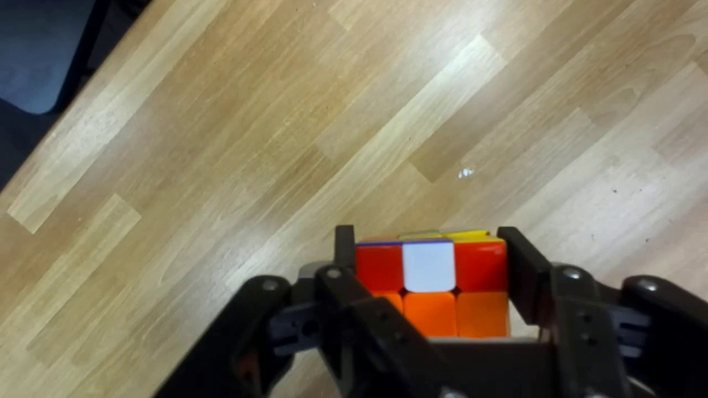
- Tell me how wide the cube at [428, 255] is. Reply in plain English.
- About 1.8 cm, judging by the image.
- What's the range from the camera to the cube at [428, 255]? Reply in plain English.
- The depth is 14.4 cm.
